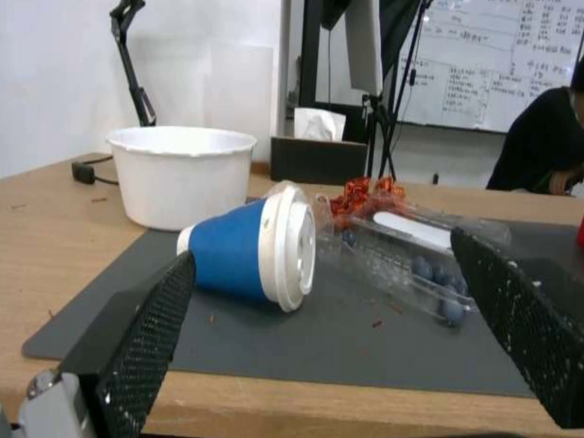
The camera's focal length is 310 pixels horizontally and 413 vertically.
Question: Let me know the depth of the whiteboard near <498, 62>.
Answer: about 2.41m

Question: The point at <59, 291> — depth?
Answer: about 0.31m

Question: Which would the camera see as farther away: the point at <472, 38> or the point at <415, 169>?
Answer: the point at <415, 169>

